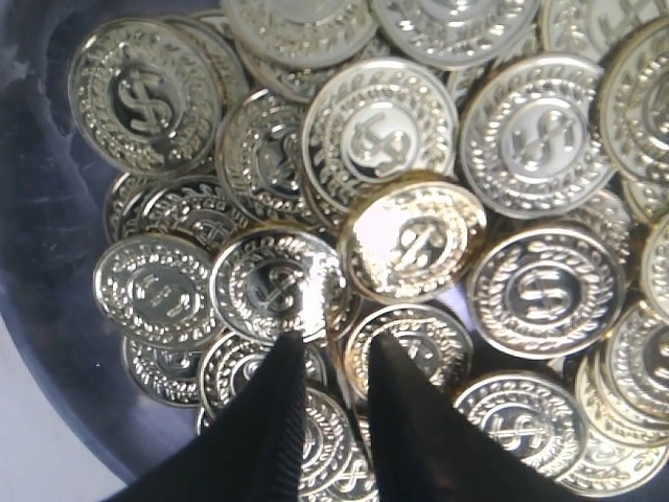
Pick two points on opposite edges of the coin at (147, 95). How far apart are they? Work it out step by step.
Physical span ≈ 3.3 cm
Opposite edges: (71, 107), (215, 86)
Span in pixels = sqrt((215 - 71)^2 + (107 - 86)^2) = 146 px
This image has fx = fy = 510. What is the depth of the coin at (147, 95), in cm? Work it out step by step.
Depth = focal length * physical span / span in pixels = 510 * 3.3 / 146 = 11.5 cm
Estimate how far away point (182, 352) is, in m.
0.14
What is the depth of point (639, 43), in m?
0.10
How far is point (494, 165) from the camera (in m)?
0.11
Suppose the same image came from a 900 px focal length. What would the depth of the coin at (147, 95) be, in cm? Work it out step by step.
Depth = focal length * physical span / span in pixels = 900 * 3.3 / 146 = 20.3 cm
